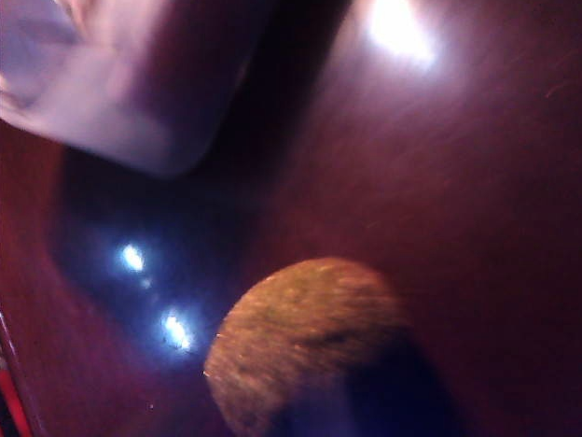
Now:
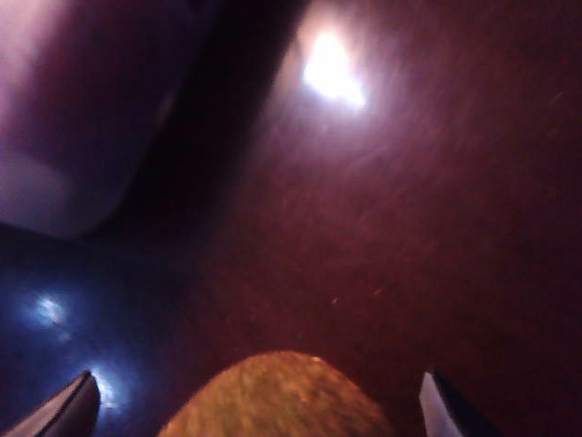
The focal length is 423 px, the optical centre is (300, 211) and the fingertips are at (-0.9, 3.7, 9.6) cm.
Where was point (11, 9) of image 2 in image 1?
[130, 5]
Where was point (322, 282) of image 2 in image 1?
[362, 211]
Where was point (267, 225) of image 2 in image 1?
[322, 167]
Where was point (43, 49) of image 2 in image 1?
[156, 34]
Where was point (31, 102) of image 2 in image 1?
[147, 75]
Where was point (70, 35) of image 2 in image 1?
[175, 22]
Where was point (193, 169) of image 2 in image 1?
[264, 122]
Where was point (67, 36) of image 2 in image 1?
[173, 23]
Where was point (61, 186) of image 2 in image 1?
[165, 137]
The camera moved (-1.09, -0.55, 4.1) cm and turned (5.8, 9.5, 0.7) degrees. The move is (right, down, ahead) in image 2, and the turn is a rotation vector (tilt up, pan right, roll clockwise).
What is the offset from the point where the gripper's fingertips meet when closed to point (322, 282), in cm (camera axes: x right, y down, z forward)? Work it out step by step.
In image 1: (362, 211)
Lens distortion: small
With the camera's turn undone = (362, 211) rotated by (-5.8, -9.5, -0.7) degrees = (292, 254)
Parallax in x = 292 - 322 = -30 px
Pixels from centre = 292 - 300 = -8 px
Depth = (focal length × move right - pixels from centre × move ahead) / parallax = (423 × (-1.09) - (-8) × 4.1) / (-30) = (-461.07 - (-32.8)) / (-30) = -428.27 / (-30) = 14.3 cm
Right of the camera = (x - centre x) × depth / focal length = (322 - 300) × 14.3 / 423 = 0.7 cm
Down from the camera = (y - centre y) × depth / focal length = (282 - 211) × 14.3 / 423 = 2.4 cm
From the fingertips = (right, down, depth) - fingertips = (0.7, 2.4, 14.3) - (-0.9, 3.7, 9.6) = (1.6, -1.3, 4.7) cm
Would closing now pinch that exact spot? no
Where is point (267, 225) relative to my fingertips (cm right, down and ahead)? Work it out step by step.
In image 1: (322, 167)
Lens distortion: small
With the camera's turn undone = (322, 167) rotated by (-5.8, -9.5, -0.7) degrees = (251, 210)
Parallax in x = 251 - 267 = -16 px
Pixels from centre = 251 - 300 = -49 px
Depth = (focal length × move right - pixels from centre × move ahead) / parallax = (423 × (-1.09) - (-49) × 4.1) / (-16) = (-461.07 - (-200.9)) / (-16) = -260.17 / (-16) = 16.3 cm
Right of the camera = (x - centre x) × depth / focal length = (267 - 300) × 16.3 / 423 = -1.3 cm
Down from the camera = (y - centre y) × depth / focal length = (225 - 211) × 16.3 / 423 = 0.5 cm
From the fingertips = (right, down, depth) - fingertips = (-1.3, 0.5, 16.3) - (-0.9, 3.7, 9.6) = (-0.4, -3.2, 6.7) cm
Would closing now pinch that exact spot? no
